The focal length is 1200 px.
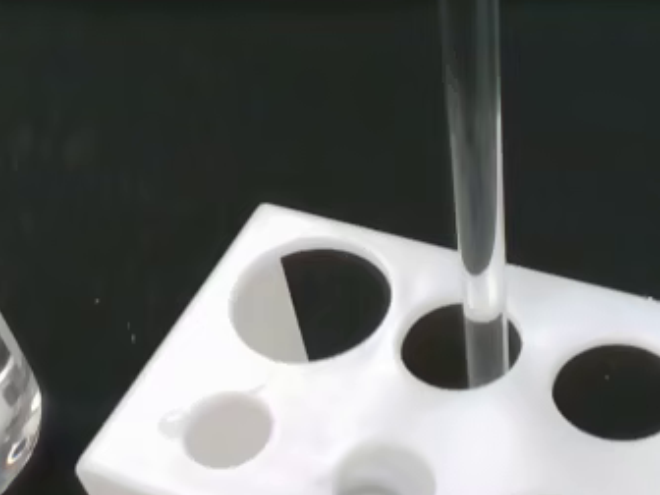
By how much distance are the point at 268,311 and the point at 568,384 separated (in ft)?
0.199

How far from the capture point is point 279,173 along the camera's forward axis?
0.386 m

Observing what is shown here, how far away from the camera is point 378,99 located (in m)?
0.405

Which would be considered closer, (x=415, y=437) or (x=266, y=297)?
(x=415, y=437)

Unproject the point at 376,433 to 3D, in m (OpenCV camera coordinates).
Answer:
(0.008, 0.032, 0.206)

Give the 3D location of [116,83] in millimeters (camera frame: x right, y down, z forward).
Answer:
(-77, -60, 433)

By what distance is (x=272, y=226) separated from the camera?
0.245m

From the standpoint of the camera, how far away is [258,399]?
21.4 centimetres

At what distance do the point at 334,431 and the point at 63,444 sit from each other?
0.140m

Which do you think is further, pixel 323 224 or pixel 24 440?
pixel 24 440

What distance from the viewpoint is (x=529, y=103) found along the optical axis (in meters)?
0.392

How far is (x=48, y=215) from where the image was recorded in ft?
1.279

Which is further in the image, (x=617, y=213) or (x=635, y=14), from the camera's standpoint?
(x=635, y=14)

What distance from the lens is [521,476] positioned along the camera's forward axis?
196mm

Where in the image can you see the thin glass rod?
(468, 67)

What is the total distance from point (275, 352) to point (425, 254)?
3.7cm

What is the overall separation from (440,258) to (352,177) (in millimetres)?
152

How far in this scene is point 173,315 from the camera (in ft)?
1.152
